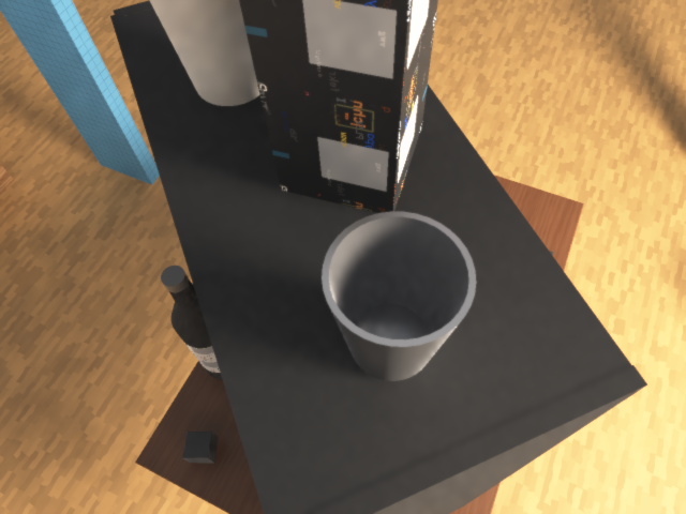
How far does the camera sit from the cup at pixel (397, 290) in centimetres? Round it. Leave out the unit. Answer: 29
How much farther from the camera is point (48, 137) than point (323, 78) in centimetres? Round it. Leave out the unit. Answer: 203
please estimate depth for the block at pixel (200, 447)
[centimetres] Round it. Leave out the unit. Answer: 81
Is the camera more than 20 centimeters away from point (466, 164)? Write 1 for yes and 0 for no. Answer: 1
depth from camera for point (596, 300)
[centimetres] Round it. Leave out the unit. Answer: 181
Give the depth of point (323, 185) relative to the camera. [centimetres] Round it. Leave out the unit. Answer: 33
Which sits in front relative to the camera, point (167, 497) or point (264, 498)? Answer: point (264, 498)
